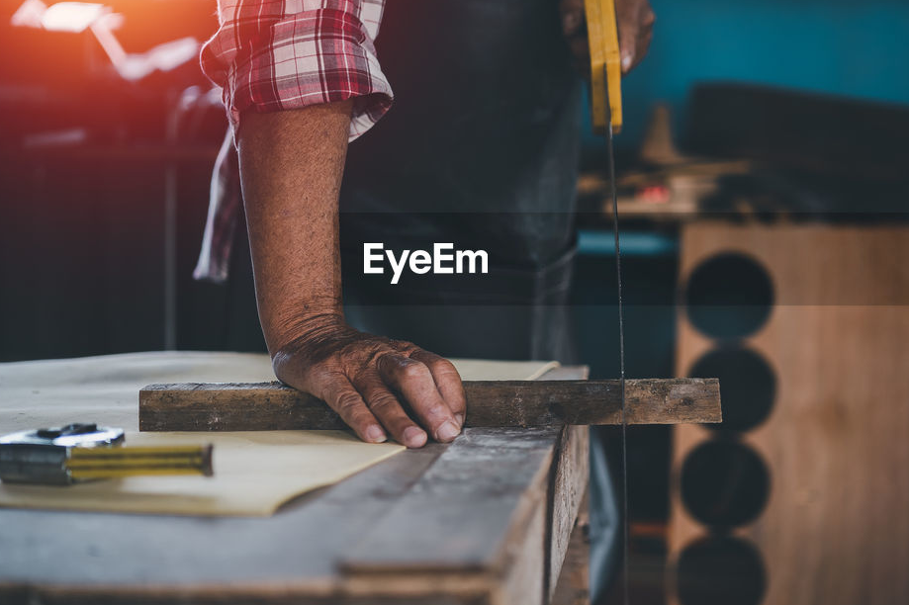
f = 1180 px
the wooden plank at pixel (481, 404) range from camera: 890 millimeters.
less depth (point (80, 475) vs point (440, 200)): Point (80, 475).
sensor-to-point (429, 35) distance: 1285 millimeters.
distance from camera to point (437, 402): 848 millimeters.
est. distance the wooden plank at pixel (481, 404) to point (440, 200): 459 millimeters.
